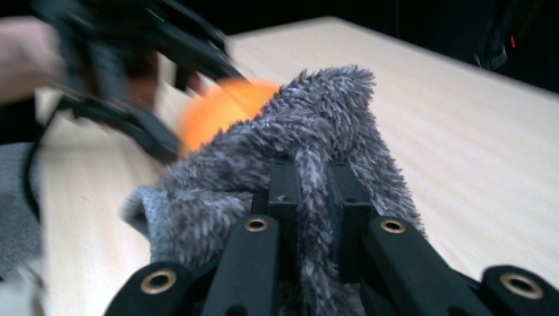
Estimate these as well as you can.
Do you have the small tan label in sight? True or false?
false
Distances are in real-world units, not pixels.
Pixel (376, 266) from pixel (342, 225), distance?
approximately 0.5 in
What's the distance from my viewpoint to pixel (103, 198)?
approximately 10.0 in
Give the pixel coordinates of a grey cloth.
(297, 158)
